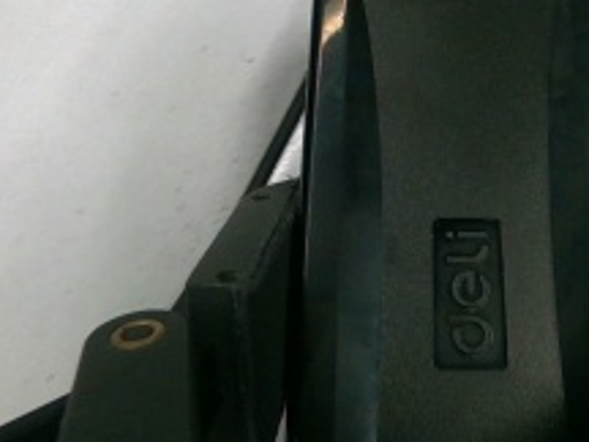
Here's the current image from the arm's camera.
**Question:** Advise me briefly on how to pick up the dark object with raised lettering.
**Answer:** Grip it firmly by its sides.

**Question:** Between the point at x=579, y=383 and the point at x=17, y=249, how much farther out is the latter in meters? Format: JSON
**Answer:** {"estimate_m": 0.069}

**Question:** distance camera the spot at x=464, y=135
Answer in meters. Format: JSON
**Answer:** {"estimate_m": 0.081}

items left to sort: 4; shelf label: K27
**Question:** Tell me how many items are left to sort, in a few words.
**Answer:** 4 items

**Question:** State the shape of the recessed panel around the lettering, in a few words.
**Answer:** A narrow rectangle.

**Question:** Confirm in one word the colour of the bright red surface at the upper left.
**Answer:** White

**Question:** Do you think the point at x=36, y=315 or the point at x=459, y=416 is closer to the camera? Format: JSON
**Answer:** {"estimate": "point at x=459, y=416"}

